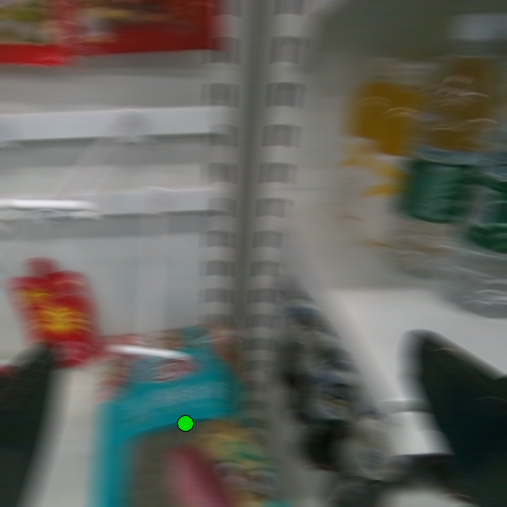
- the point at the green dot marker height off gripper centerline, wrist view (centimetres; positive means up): -34.8
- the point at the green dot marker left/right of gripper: left
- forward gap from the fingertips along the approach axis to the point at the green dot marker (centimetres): 26.2
